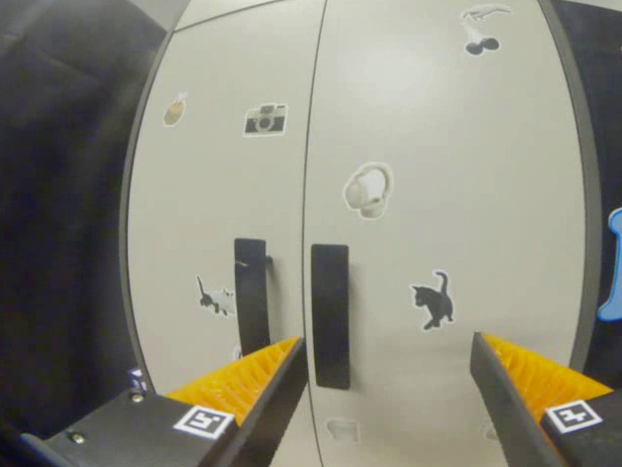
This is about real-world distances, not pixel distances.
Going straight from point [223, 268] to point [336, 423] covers 9.0 in.
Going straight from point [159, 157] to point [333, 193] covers 9.4 in.
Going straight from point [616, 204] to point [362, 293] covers 25.7 in.
